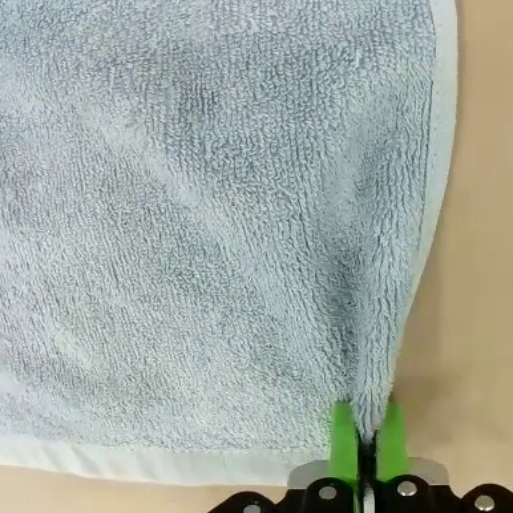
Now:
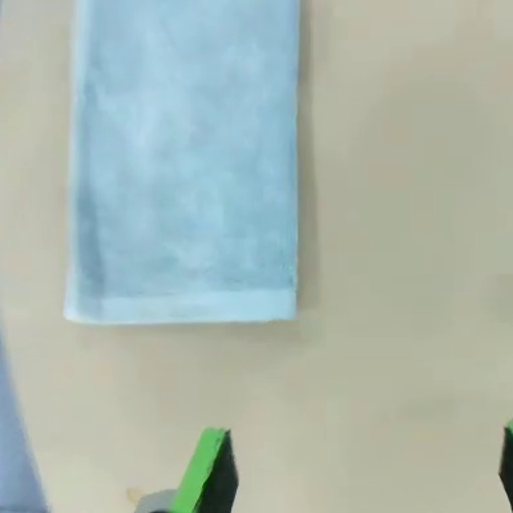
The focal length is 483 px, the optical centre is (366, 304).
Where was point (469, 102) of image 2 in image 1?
[248, 117]
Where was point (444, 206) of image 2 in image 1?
[209, 351]
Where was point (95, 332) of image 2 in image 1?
out of view
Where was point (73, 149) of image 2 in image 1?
out of view
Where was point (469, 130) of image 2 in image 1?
[249, 186]
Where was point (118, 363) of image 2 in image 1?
out of view
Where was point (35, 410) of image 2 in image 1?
out of view
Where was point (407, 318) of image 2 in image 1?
[183, 511]
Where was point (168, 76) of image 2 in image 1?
out of view
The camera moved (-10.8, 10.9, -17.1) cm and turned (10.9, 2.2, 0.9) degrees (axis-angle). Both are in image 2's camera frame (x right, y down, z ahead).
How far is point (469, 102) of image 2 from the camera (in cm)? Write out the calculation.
In image 1: (248, 117)
Lens distortion: too large to triangulate
Depth by eye: about 30.1 cm
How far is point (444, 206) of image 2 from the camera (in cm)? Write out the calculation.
In image 1: (209, 351)
Lens distortion: too large to triangulate
Depth by eye: about 31.4 cm
